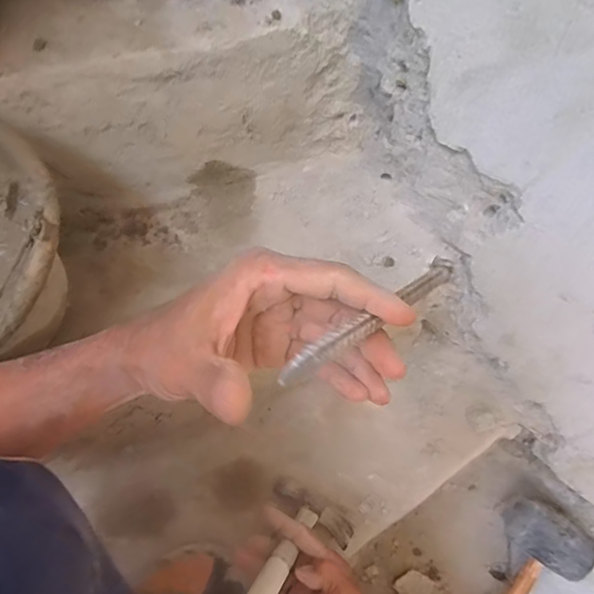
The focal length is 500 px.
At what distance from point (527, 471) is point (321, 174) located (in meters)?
0.545

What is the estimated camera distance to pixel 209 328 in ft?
0.847

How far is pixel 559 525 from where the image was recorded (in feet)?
2.207

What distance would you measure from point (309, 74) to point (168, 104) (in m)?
0.139

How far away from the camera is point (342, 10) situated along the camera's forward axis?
17.74 inches

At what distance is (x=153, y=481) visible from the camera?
0.613m

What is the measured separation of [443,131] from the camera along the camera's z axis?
43.2 cm

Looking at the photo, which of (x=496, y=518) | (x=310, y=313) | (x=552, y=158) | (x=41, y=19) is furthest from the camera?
(x=496, y=518)

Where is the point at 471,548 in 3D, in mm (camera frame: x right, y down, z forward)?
(253, 368, 757)

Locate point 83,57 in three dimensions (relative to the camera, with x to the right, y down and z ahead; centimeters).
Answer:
(-18.8, -21.1, 43.1)

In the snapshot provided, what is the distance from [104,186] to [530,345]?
49.2cm

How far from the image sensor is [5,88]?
42.9 centimetres

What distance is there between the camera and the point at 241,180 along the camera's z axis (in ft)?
1.922

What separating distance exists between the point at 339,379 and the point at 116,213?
0.393m

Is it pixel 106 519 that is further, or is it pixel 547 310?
pixel 106 519

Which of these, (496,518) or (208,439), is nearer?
(208,439)

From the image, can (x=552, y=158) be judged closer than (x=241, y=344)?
No

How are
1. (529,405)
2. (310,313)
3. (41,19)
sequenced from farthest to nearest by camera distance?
(529,405)
(41,19)
(310,313)

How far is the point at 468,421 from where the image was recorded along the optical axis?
0.662 m

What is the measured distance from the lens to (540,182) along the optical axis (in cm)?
40.3

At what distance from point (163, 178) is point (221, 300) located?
0.341 metres

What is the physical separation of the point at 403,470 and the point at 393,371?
0.396 m

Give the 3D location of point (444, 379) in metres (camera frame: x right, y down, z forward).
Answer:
(0.199, 0.114, 0.707)
